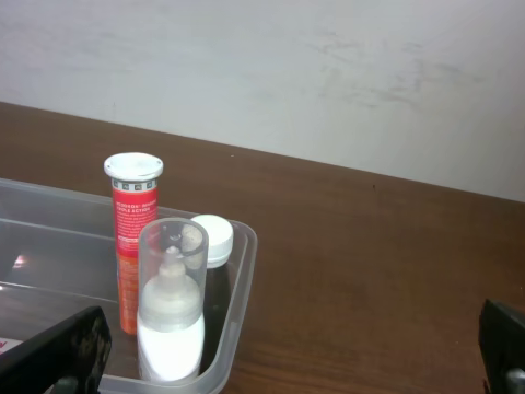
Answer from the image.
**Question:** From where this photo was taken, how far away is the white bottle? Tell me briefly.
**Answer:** 6.2 inches from the camera.

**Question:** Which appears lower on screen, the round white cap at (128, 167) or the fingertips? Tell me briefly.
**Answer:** The fingertips are lower in the camera image.

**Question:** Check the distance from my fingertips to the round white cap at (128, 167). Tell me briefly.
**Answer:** About 6.2 inches.

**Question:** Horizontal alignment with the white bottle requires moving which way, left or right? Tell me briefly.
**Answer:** From what I can see, left.

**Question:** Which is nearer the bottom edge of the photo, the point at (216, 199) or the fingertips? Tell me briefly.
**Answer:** The fingertips are nearer the bottom of the photo than the point at (216, 199).

